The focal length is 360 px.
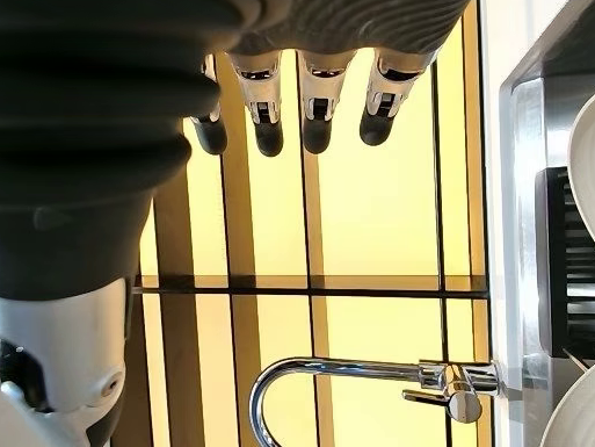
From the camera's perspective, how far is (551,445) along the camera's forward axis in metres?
0.291

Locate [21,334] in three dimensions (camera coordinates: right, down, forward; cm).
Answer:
(-4.8, 2.0, 6.0)

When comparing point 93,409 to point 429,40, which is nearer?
point 93,409

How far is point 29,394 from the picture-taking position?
65 millimetres

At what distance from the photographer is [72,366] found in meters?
0.065

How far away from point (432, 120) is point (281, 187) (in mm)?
309

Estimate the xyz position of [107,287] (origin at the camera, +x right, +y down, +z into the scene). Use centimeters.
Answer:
(-3.5, 1.2, 6.4)

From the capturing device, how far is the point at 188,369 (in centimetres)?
82.7

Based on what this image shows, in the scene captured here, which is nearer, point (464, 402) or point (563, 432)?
point (563, 432)

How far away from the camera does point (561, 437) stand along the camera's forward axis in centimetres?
29.2

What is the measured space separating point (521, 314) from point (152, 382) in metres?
0.782

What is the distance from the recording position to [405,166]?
72.7 centimetres

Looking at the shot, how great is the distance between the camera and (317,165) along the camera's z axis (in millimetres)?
765

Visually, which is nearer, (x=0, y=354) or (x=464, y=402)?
(x=0, y=354)

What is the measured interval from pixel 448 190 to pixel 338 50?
2.136 feet

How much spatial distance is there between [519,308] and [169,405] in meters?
0.763

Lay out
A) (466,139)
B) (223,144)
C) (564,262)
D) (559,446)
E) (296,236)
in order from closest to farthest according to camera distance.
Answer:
1. (223,144)
2. (559,446)
3. (564,262)
4. (466,139)
5. (296,236)

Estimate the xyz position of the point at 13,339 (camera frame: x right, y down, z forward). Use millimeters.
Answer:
(-50, 20, 60)

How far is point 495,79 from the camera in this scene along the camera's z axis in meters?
0.502

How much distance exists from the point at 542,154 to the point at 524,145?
2.7 centimetres

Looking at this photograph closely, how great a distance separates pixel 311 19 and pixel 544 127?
18.27 inches

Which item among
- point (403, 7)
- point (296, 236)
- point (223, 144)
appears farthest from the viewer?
point (296, 236)

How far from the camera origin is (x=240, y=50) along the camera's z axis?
0.105m
